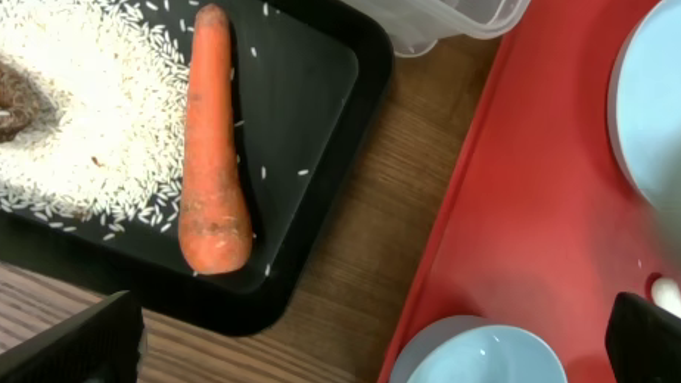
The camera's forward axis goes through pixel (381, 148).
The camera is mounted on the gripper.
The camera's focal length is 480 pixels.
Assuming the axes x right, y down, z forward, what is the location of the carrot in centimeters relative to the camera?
(-8.6, 3.5, 24.6)
